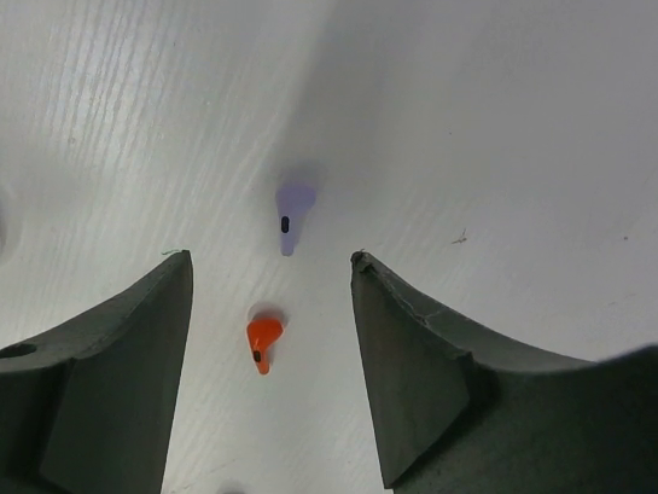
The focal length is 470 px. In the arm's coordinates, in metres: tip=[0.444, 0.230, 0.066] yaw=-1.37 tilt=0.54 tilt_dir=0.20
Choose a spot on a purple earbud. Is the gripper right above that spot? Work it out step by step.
Purple earbud: at (295, 199)
Going straight down, the gripper lands at: (272, 207)
Offset right in the image ≈ 0.009 m
Offset up in the image ≈ 0.004 m
Image right, in the arm's axes = (cos(yaw), sin(yaw)) = (cos(-1.37), sin(-1.37)) = (0.199, -0.980)
Image up, in the arm's axes = (-sin(yaw), cos(yaw)) = (0.980, 0.199)
Move = offset right × image right + offset up × image up = 0.009 × (0.199, -0.980) + 0.004 × (0.980, 0.199) = (0.006, -0.008) m
Target = tip + move = (0.444, 0.230) + (0.006, -0.008) = (0.450, 0.222) m
Distance to move = √(0.006² + (-0.008)²) = 0.010 m
Lined up (within 0.02 m)? 0.010 < 0.02, so yes
